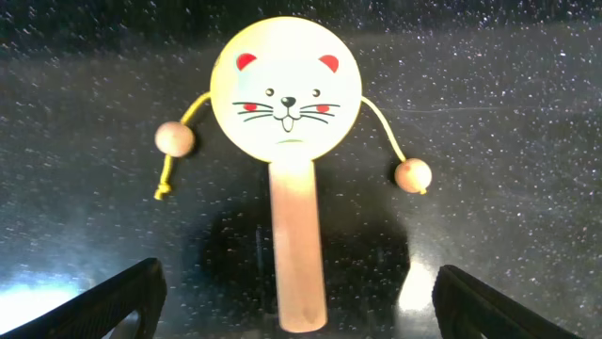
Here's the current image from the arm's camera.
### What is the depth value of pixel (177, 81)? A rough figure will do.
Approx. 4 inches.

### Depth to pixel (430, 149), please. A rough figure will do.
Approx. 4 inches.

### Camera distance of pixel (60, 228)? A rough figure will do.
Approx. 4 inches.

